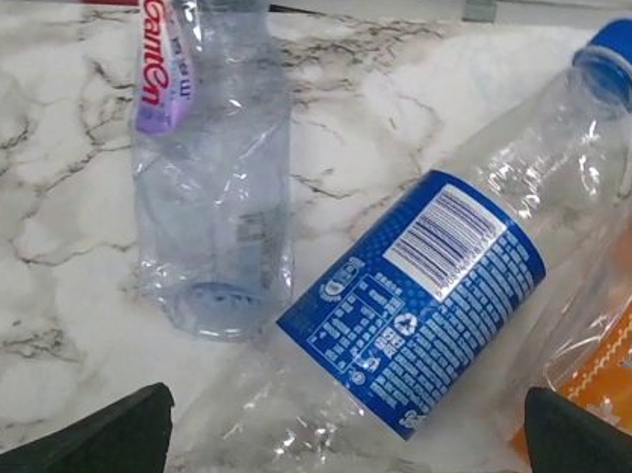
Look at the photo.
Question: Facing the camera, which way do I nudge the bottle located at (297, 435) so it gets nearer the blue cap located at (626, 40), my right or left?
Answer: left

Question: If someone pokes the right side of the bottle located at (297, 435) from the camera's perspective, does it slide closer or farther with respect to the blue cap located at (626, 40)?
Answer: farther

